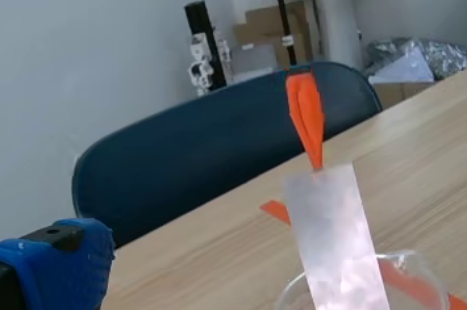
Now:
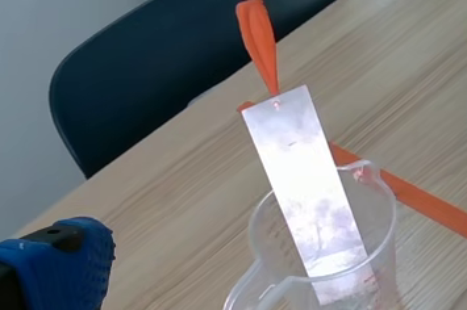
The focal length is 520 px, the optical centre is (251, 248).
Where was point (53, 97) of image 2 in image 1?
[76, 181]
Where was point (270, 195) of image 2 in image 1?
[301, 277]
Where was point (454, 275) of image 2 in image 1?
out of view
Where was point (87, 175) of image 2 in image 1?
hidden
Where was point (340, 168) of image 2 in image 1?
[379, 256]
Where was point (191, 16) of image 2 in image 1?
[223, 120]
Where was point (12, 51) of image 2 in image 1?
[42, 145]
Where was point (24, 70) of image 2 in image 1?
[50, 163]
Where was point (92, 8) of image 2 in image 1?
[125, 118]
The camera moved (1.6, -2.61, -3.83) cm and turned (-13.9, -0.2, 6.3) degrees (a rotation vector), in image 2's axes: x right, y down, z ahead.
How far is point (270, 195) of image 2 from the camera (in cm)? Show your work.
Same point in image 1: (301, 277)
Lens distortion: small
Without the rotation = (301, 277) rotated by (13.9, 0.2, -6.3) degrees = (300, 144)
Disparity in y = 144 - 195 = -51 px
Pixels from centre = 144 - 248 = -104 px
Depth = (focal length * move down - pixels from centre * move ahead) / disparity = (520 * (-2.61) - (-104) * (-3.83)) / (-51) = (-1357.2 - 398.32) / (-51) = -1755.52 / (-51) = 34.4 cm
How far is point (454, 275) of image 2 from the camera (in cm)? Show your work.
Same point in image 1: out of view, so can't triangulate
Depth ≈ 36.4 cm
